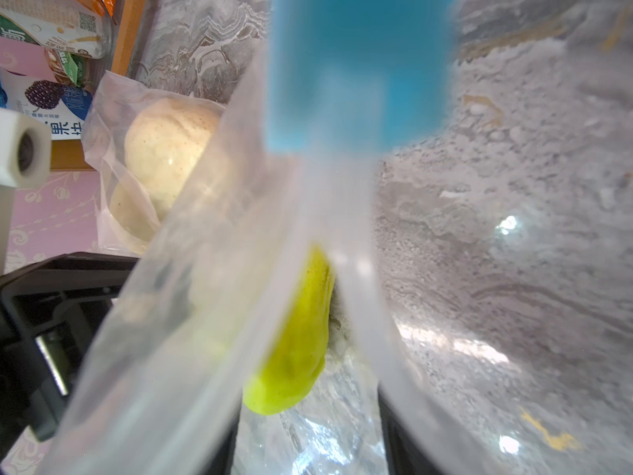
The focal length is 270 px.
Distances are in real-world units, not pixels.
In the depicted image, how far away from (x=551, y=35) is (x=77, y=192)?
0.686m

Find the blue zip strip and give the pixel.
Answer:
(354, 74)

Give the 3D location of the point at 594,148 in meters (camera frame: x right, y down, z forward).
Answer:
(0.081, -0.024, 0.080)

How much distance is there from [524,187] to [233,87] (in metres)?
0.181

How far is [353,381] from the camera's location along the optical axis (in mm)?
159

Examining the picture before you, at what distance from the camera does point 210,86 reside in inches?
8.13

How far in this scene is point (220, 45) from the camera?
18.9cm

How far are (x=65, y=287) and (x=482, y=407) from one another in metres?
0.189

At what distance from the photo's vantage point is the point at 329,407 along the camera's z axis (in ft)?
0.582

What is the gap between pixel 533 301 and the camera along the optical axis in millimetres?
96

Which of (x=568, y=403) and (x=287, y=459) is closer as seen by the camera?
(x=568, y=403)

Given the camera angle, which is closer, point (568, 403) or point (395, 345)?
point (568, 403)

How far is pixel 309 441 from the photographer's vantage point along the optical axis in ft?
0.650

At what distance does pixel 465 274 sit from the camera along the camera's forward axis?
0.109 metres

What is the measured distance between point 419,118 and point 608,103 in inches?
2.07

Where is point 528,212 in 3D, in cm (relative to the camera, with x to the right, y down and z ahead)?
(7.2, -0.8, 9.3)

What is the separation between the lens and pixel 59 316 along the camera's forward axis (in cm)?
11.7

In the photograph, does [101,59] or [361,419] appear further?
[101,59]
